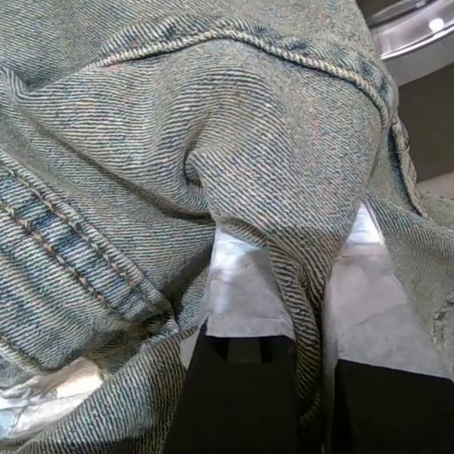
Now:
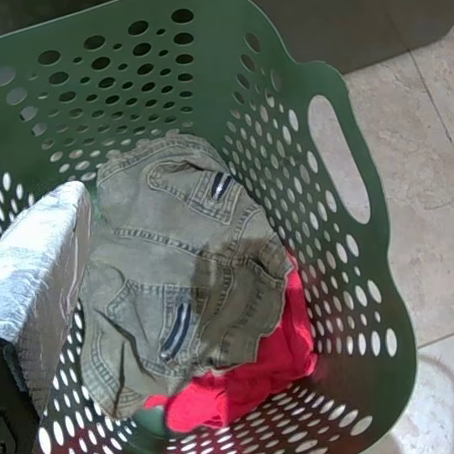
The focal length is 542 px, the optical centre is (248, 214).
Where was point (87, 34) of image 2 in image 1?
hidden
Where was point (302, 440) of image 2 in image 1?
out of view
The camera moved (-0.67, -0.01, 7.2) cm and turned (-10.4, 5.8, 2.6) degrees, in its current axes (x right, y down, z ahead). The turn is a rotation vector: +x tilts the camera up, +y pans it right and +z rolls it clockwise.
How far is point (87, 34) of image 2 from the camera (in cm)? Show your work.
Match in image 1: hidden, so can't triangulate
Depth by eye ≈ 45.1 cm
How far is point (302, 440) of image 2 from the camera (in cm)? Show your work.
Match in image 1: out of view, so can't triangulate
Depth by eye ≈ 42.9 cm
